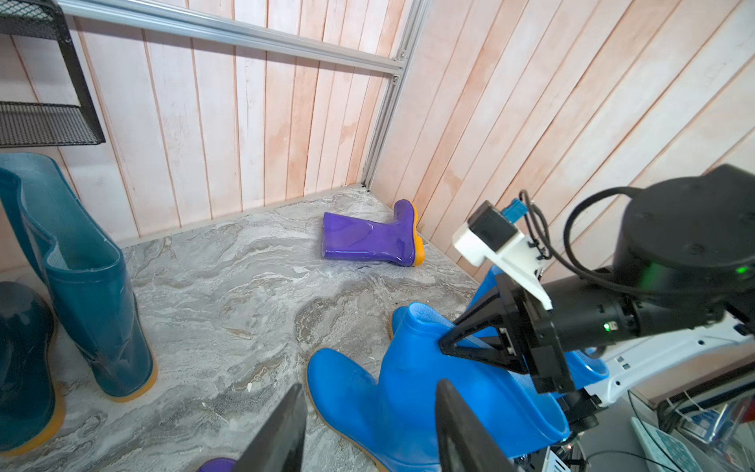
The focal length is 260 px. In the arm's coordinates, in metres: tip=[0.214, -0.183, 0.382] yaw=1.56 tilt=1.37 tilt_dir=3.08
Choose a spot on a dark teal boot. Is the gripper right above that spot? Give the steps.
Dark teal boot: pixel (90, 307)
Where the gripper would land: below the picture
Offset right in the picture ≈ -0.206 m
Offset up in the picture ≈ 0.097 m
Picture right, in the arm's axes = (cos(yaw), sin(yaw)) = (cos(1.56), sin(1.56)) = (0.011, 1.000)
Picture up, in the arm's axes = (-sin(yaw), cos(yaw)) = (-1.000, 0.011)
Move = offset right × picture right + offset up × picture up = -0.206 × (0.011, 1.000) + 0.097 × (-1.000, 0.011) = (-0.099, -0.205) m
Target = tip + move = (0.214, -0.183) + (-0.099, -0.205) = (0.115, -0.388) m
Distance to move = √((-0.099)² + (-0.205)²) = 0.228 m
Lined up (within 0.02 m)? 0.228 ≥ 0.02, so no
